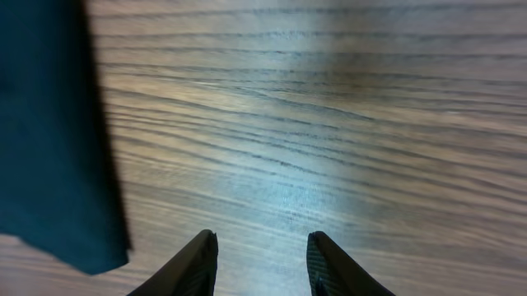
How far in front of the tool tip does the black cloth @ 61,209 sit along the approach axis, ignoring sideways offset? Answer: 6.6 centimetres
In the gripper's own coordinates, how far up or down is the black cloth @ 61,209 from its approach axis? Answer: down: 3.7 centimetres
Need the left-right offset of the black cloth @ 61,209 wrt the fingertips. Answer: left: 12.9 centimetres
